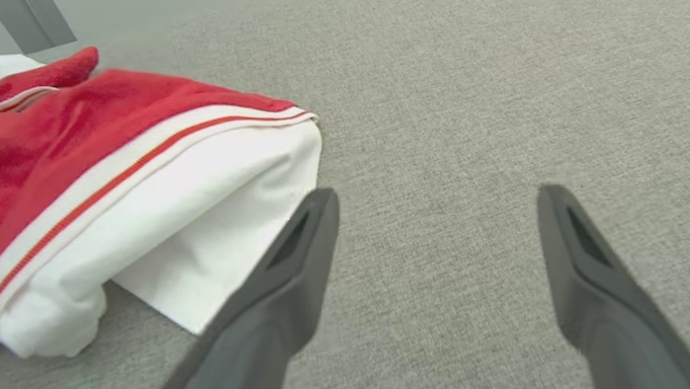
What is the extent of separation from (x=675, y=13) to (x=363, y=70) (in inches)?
8.05

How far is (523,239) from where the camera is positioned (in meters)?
0.192

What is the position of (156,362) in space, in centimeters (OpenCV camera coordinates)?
(-6.5, 5.9, 19.0)

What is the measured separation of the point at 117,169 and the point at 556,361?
16.9 cm

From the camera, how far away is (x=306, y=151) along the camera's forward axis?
0.234m

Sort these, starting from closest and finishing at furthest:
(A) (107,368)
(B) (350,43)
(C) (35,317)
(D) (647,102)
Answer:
(C) (35,317) → (A) (107,368) → (D) (647,102) → (B) (350,43)

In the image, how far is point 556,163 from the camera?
213 millimetres

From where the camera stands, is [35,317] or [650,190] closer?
[35,317]

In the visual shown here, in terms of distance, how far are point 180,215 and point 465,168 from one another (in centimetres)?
11.9

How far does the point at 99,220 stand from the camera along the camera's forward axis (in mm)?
185

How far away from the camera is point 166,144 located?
0.657 ft

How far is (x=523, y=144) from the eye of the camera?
225 millimetres

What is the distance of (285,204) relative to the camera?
0.222 meters

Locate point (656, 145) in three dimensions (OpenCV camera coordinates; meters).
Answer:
(0.143, -0.022, 0.211)

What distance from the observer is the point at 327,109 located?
270mm

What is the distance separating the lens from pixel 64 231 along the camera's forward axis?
18.3 centimetres

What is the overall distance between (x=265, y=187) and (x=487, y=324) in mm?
107

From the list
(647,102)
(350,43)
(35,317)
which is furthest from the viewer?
(350,43)

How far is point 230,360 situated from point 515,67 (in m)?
0.245

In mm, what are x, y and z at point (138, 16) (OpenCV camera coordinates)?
(-283, -246, 718)

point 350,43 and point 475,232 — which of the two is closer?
point 475,232

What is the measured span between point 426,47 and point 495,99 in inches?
2.75
